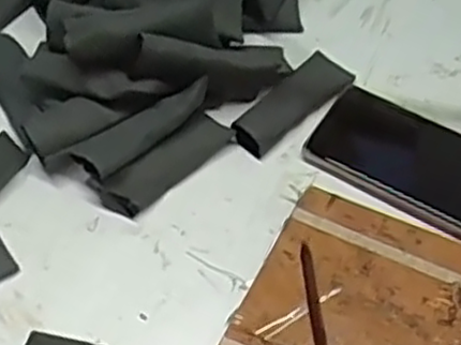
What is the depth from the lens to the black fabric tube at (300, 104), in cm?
59.4
